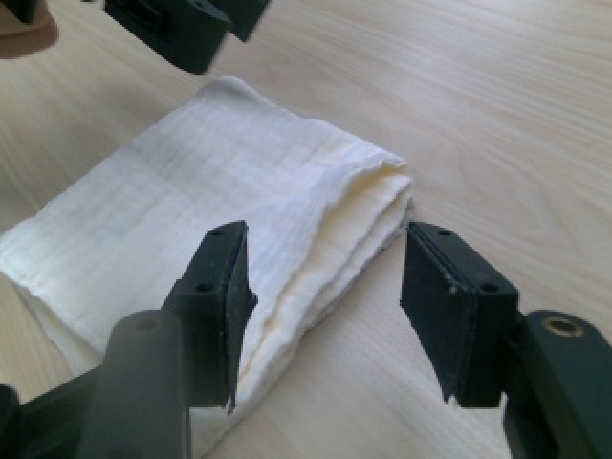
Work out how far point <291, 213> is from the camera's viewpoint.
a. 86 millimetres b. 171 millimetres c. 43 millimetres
b.
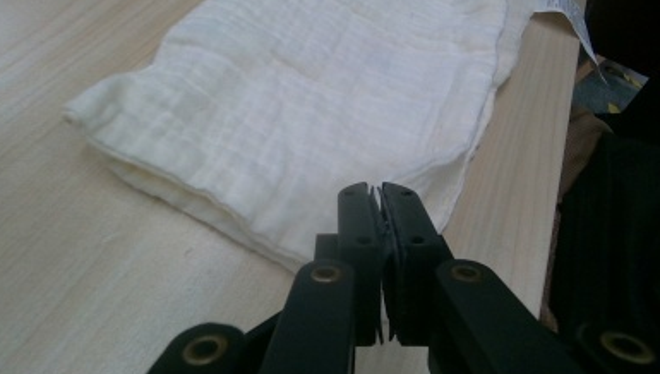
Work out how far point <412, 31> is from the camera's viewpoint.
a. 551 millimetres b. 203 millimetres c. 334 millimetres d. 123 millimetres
b.
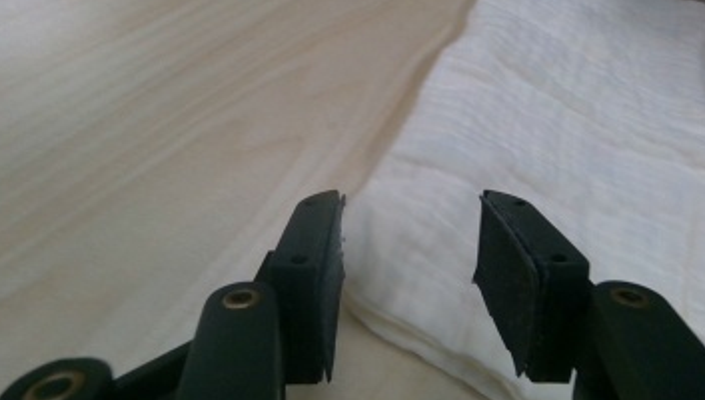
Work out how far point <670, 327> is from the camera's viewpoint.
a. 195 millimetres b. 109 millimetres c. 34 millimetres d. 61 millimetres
d.
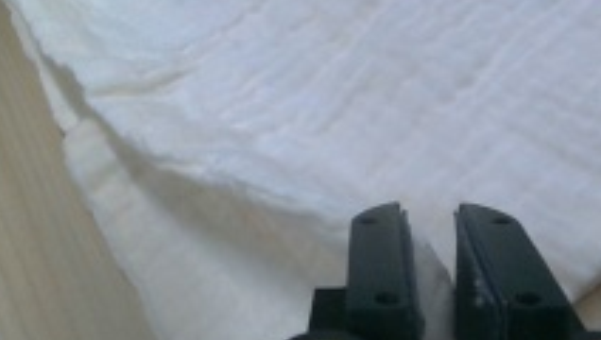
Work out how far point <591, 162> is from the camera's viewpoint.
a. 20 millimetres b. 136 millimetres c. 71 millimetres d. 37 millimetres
b.
